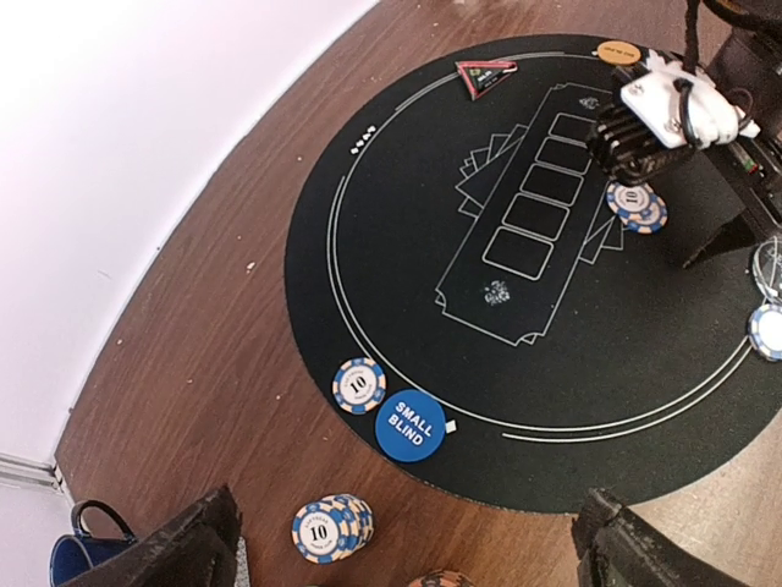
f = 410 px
Grasp planning: width of the blue disc at <411, 418>? Round it. Don't use digits. Answer: Five centimetres
Estimate, in the real 3D scene, the distance from the chip at <359, 379> to the blue disc at <411, 418>. Round it. Don't use digits. Answer: Five centimetres
Tell me the distance from the viewpoint to the blue disc at <411, 418>. Round it. Don't use digits. Answer: Twenty-seven centimetres
What's the distance to the red triangle marker from the camera position? Round it. Don't use digits. Answer: Thirty-eight centimetres
